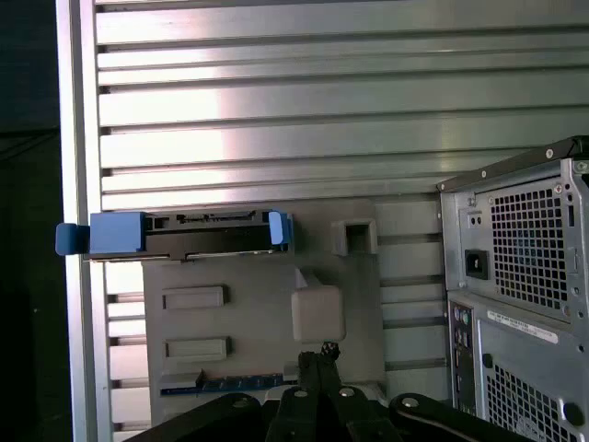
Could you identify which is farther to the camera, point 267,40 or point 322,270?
point 267,40

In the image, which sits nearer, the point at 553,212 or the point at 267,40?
the point at 553,212

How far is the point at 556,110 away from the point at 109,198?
1.553 ft

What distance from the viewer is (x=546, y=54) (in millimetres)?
383

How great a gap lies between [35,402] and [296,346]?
1234 millimetres

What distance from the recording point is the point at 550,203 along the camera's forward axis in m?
0.217

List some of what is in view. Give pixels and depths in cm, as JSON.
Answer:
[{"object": "grey post", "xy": [317, 314], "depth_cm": 20.7}]

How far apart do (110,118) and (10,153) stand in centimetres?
109.1

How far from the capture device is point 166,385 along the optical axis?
31.6cm

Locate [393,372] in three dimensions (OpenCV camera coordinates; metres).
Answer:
(0.096, 0.144, 0.353)

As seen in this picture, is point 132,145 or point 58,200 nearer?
point 132,145

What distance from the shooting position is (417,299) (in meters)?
0.357

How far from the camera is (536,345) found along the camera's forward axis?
0.229 metres

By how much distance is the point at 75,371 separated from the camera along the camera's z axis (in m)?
0.352

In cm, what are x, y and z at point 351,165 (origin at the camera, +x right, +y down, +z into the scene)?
(5.7, -6.1, 37.1)

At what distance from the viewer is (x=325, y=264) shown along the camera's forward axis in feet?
1.136

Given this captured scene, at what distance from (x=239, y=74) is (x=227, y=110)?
0.129 feet

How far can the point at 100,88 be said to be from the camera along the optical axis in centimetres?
36.8
